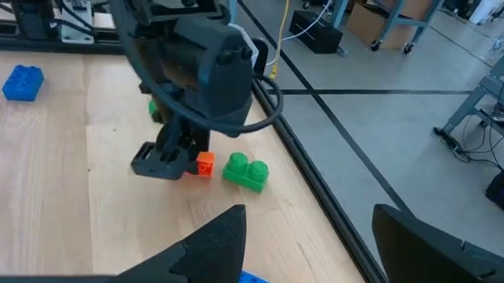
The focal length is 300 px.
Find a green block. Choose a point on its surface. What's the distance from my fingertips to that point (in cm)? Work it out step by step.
Where the fingertips would meet: at (309, 215), depth ≈ 10.9 cm
Green block: at (248, 174), depth ≈ 42.8 cm
Ahead = object depth - fingertip depth = 42.8 - 10.9 = 31.9 cm
Right of the fingertips ≈ -5.8 cm
Down from the fingertips ≈ -0.5 cm
Distance = √(ahead² + right² + down²) = √(31.9² + (-5.8)² + (-0.5)²) = 32.4 cm
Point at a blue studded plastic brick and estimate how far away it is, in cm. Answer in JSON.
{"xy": [23, 83], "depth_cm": 43.3}
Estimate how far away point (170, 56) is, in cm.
24.4
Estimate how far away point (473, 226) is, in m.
1.79
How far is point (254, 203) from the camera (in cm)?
42.0
